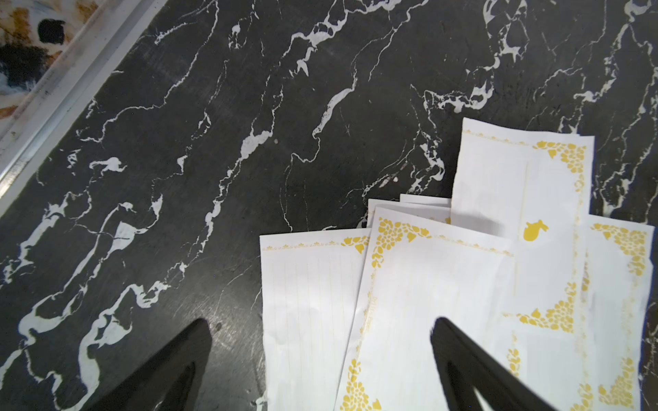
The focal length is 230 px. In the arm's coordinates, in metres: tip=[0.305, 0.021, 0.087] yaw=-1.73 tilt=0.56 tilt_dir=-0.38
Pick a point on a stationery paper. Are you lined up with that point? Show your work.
Stationery paper: pixel (312, 264)
Going straight down, the gripper lands at: (308, 282)
Gap right in the image ≈ 0.003 m
Gap up in the image ≈ 0.013 m
Image right, in the arm's axes = (cos(yaw), sin(yaw)) = (cos(-1.73), sin(-1.73)) = (-0.159, -0.987)
Image up, in the arm's axes = (-sin(yaw), cos(yaw)) = (0.987, -0.159)
Move = gap right × image right + gap up × image up = 0.003 × (-0.159, -0.987) + 0.013 × (0.987, -0.159) = (0.012, -0.005) m
Goal = tip + move = (0.305, 0.021) + (0.012, -0.005) = (0.317, 0.016) m
Distance to move = √(0.012² + (-0.005)²) = 0.013 m
Lined up (within 0.02 m)? 0.013 < 0.02, so yes
